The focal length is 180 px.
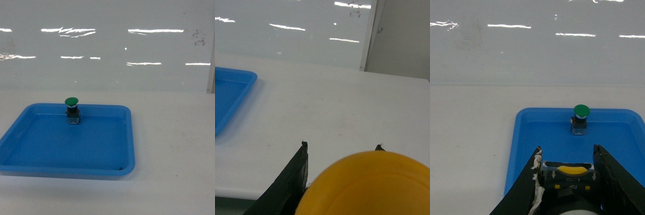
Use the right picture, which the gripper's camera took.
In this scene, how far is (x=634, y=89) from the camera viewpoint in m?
0.61

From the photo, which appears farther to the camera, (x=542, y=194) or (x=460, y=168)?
(x=460, y=168)

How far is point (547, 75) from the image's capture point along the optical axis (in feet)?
2.04

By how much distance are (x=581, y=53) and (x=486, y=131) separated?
37.8 cm

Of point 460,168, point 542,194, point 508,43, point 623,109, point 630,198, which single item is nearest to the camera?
point 630,198

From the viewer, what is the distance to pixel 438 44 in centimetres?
57.9

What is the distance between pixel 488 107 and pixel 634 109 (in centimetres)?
43.9

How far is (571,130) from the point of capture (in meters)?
0.44

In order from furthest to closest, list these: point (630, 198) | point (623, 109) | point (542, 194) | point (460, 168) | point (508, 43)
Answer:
point (508, 43)
point (623, 109)
point (460, 168)
point (542, 194)
point (630, 198)

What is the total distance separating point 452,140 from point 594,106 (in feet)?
1.29

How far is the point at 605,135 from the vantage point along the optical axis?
450 mm

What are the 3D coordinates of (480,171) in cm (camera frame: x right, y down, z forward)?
(-11.9, 13.6, 38.8)

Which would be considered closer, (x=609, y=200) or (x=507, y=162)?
(x=609, y=200)

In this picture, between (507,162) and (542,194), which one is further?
(507,162)

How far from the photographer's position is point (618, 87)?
0.62m

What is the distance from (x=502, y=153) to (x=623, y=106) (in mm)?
379

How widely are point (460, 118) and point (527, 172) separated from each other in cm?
48.1

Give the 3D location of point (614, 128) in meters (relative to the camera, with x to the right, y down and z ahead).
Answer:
(0.204, 0.056, 0.468)

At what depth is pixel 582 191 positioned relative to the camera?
78mm

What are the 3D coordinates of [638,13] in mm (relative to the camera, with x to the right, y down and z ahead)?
(307, -288, 536)

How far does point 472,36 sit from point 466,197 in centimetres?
44.3

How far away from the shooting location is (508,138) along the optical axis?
1.475 ft

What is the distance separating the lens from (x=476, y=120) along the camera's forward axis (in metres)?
0.50
